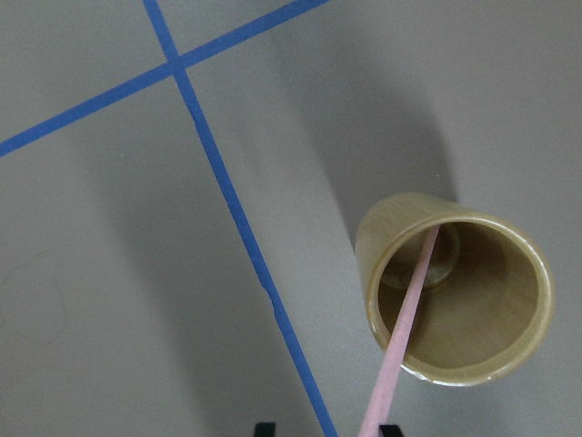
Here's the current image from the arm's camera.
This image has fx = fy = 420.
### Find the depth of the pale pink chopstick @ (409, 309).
Roughly 0.212 metres from the viewpoint.

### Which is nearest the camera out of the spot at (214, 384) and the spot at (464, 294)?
That's the spot at (464, 294).

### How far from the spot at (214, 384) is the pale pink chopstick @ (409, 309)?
I get 0.207 metres.

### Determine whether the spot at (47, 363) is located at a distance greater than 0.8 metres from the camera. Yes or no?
no

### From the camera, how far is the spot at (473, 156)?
Estimated at 0.301 metres.

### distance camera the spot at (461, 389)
It's 0.328 metres away.

